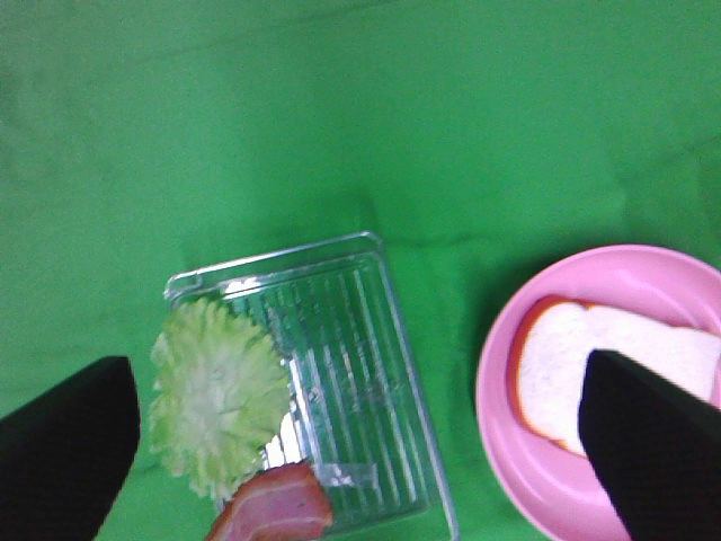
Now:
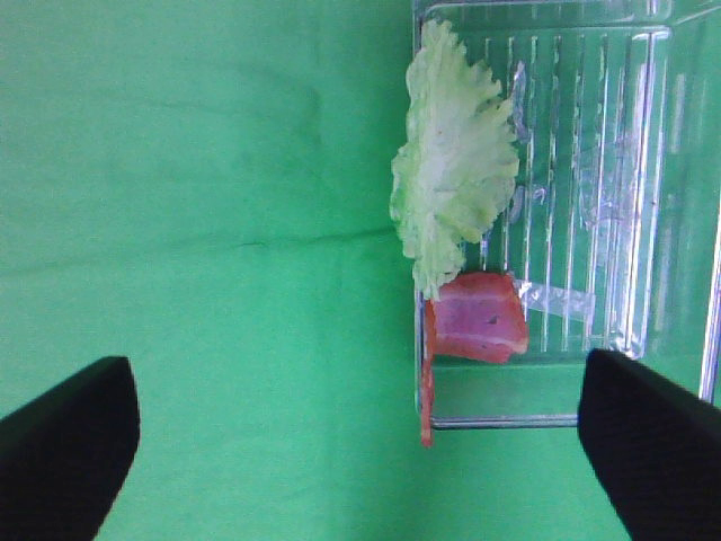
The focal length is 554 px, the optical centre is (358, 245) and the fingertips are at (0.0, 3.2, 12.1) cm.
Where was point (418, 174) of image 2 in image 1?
[183, 411]
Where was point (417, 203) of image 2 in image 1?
[185, 432]
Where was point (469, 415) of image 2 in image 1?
out of view
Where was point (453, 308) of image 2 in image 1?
[269, 500]
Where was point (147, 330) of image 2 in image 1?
out of view
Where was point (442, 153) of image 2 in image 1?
[221, 384]
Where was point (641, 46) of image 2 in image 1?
[351, 280]
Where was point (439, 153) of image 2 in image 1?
[218, 385]
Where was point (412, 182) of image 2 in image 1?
[175, 419]
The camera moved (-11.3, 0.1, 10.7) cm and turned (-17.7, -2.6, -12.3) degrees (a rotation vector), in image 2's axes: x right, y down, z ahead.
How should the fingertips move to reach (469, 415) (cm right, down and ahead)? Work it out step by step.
In image 1: out of view, so can't triangulate
Depth ≈ 26.1 cm
Right of the camera = (x − centre x) × depth ÷ focal length = (469 − 358) × 26.1 ÷ 554 = 5.2 cm
Down from the camera = (y − centre y) × depth ÷ focal length = (415 − 245) × 26.1 ÷ 554 = 8.0 cm
Offset = (right, down, depth) − fingertips = (5.2, 8.0, 26.1) − (0.0, 3.2, 12.1) = (5.2, 4.8, 14.0) cm
Between the fingers? no
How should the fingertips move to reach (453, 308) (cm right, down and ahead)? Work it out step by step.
In image 1: (269, 500)
Lens distortion: small
Corrected for the turn = (269, 500) rotated by (17.7, 2.6, 12.3) degrees = (270, 294)
Parallax in x = 270 − 453 = -183 px
Pixels from centre = 270 − 358 = -88 px
Depth = (focal length × move right − pixels from centre × move ahead) ÷ parallax = (554 × (-11.3) − (-88) × 10.7) ÷ (-183) = (-6260.2 − (-941.6)) ÷ (-183) = -5318.6 ÷ (-183) = 29.1 cm
Right of the camera = (x − centre x) × depth ÷ focal length = (453 − 358) × 29.1 ÷ 554 = 5.0 cm
Down from the camera = (y − centre y) × depth ÷ focal length = (308 − 245) × 29.1 ÷ 554 = 3.3 cm
Offset = (right, down, depth) − fingertips = (5.0, 3.3, 29.1) − (0.0, 3.2, 12.1) = (5.0, 0.1, 17.0) cm
Between the fingers? no
